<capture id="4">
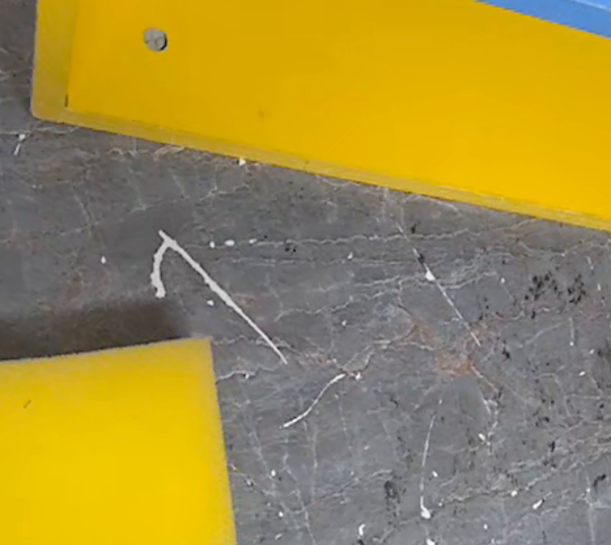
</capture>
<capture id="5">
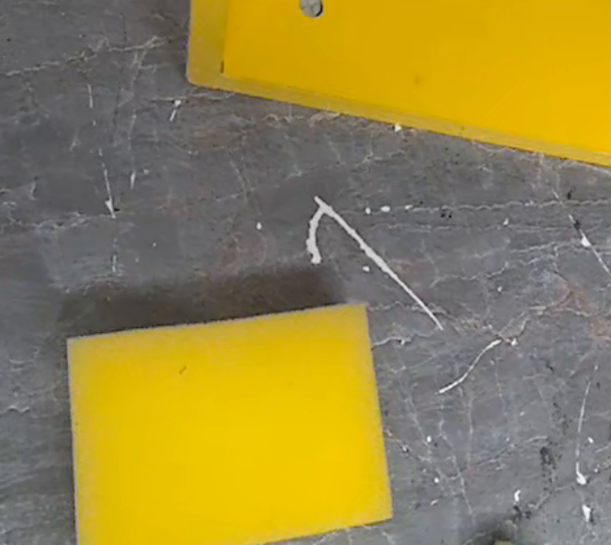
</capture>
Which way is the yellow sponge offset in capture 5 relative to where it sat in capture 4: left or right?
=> right
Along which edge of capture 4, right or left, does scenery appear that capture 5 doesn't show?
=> right
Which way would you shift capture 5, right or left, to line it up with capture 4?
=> left
